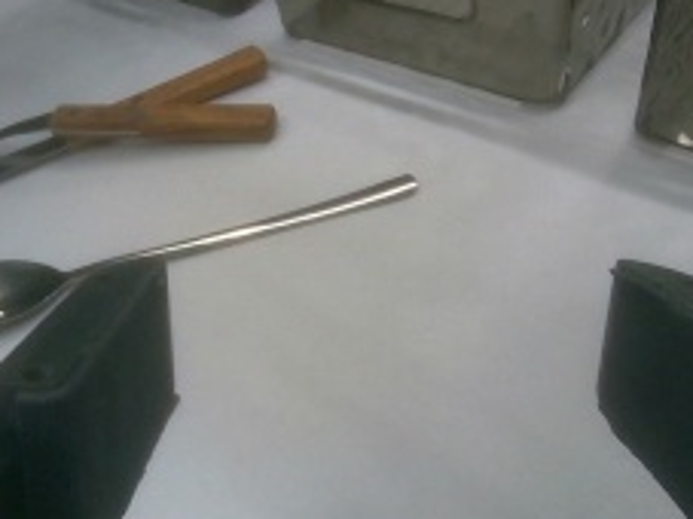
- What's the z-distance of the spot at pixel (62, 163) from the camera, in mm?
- 292 millimeters
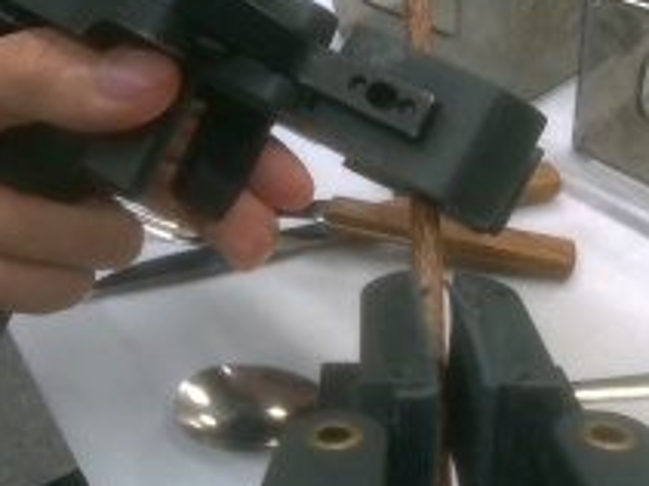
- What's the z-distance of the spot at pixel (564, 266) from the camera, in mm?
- 243 millimeters
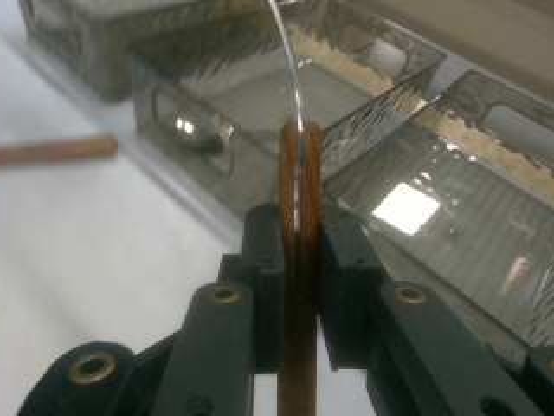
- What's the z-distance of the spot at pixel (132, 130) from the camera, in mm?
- 318 millimeters
